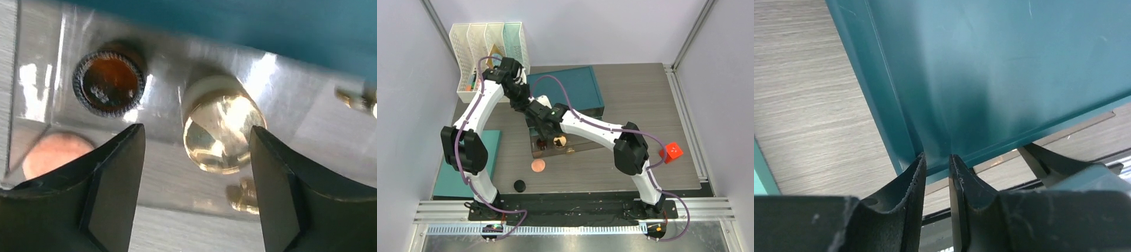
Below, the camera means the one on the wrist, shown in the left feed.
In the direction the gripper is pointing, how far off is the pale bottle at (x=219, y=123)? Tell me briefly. 2.1 cm.
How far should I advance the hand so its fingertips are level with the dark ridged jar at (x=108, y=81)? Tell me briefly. 4.7 cm from the fingertips.
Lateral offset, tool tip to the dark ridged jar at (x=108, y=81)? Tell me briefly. 5.5 cm left to line up with the dark ridged jar at (x=108, y=81).
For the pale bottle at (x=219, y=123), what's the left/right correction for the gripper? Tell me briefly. 1.3 cm right, roughly.
